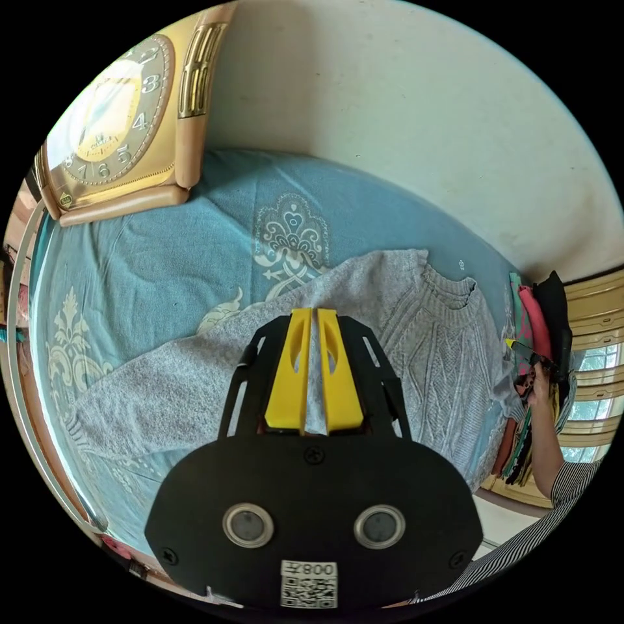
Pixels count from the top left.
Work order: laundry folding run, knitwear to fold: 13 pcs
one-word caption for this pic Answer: Sweater
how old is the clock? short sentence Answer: I can't tell the clock's age from a photo.
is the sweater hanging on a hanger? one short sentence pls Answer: No, it's lying flat on the bed.
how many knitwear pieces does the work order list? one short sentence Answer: The work order lists 13 pcs of knitwear to fold.
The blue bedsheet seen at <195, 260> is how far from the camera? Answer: Approximately 18.7 centimeters.
